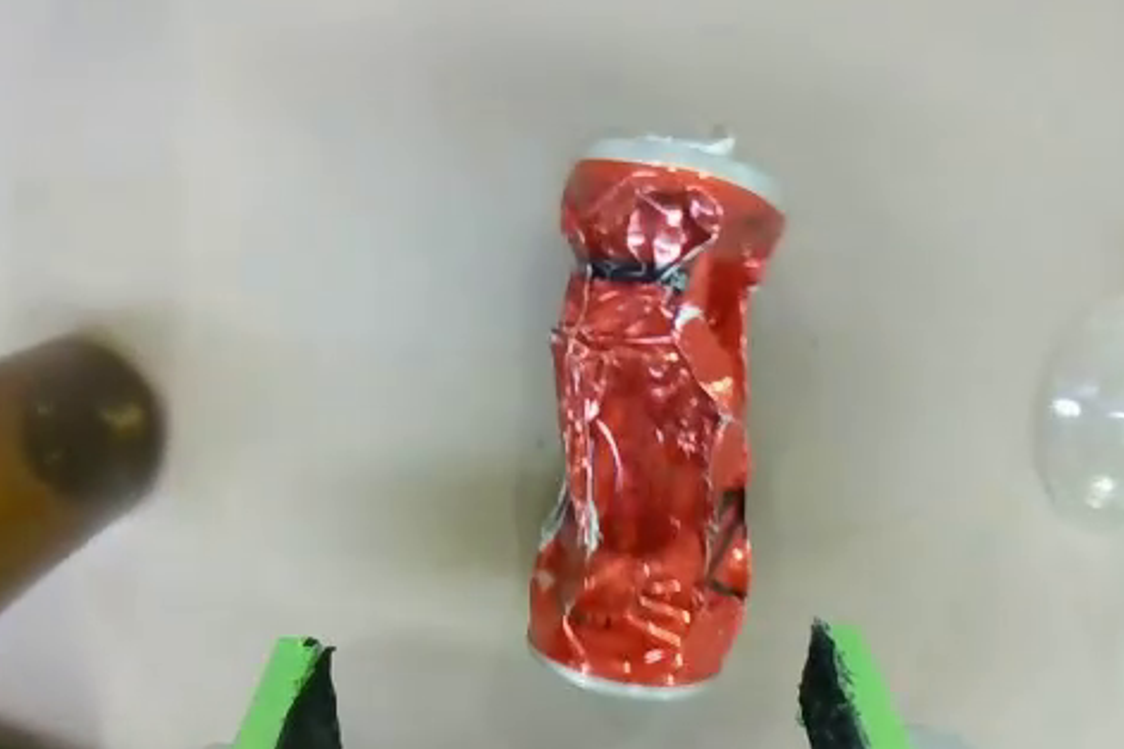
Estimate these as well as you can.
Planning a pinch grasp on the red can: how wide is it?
About 0.043 m, judging by the image.
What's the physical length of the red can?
It's about 0.121 m long.
